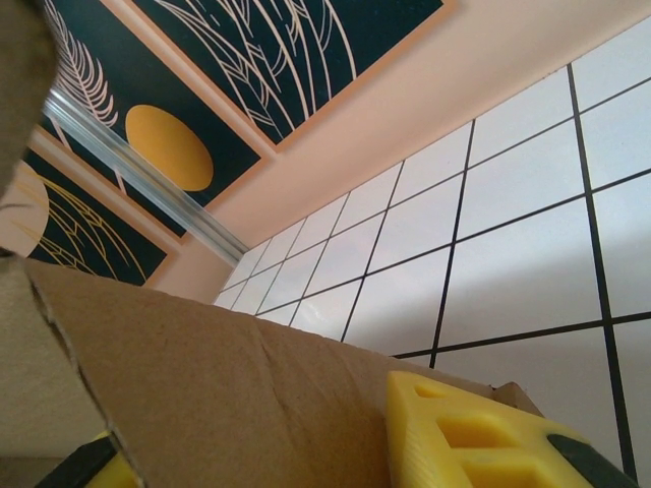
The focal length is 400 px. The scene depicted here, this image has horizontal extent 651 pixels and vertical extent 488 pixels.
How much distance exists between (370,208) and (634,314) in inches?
12.91

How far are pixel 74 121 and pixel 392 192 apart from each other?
59.4cm

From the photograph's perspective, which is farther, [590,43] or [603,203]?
[590,43]

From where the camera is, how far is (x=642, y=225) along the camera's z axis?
0.212m

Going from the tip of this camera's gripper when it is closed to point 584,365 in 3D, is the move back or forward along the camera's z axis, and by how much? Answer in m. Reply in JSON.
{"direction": "forward", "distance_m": 0.093}

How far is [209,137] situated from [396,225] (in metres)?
0.397

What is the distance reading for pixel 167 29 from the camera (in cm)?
54.6

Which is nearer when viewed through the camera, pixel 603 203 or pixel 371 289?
pixel 603 203

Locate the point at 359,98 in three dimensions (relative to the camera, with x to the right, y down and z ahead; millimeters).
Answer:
(45, -195, 520)

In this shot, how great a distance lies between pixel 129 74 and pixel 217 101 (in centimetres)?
15.2

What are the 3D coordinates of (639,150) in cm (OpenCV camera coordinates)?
(19.5, -6.1, 24.7)

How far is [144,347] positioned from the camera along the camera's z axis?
0.182ft

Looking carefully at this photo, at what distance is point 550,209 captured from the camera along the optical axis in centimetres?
26.9

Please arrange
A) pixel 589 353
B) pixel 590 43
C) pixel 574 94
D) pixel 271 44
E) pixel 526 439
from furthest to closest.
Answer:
pixel 271 44 → pixel 590 43 → pixel 574 94 → pixel 589 353 → pixel 526 439

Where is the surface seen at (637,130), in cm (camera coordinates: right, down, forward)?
(20.4, -7.7, 26.0)

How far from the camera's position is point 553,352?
0.201 metres

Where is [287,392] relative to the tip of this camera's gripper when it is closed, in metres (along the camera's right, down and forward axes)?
(-0.008, -0.010, -0.025)

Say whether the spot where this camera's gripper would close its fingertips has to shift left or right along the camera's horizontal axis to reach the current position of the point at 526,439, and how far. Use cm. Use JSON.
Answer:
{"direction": "right", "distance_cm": 2.9}

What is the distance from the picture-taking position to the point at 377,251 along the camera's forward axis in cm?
40.7

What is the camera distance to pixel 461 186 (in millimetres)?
372

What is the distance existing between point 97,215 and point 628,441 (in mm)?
765

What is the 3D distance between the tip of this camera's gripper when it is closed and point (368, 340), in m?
0.231

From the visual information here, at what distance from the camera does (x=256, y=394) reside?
6.3 cm

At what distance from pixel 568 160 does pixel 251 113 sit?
17.42 inches

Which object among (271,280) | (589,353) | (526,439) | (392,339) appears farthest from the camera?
(271,280)

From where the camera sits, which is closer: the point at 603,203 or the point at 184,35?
the point at 603,203

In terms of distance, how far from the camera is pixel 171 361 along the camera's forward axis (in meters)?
0.057
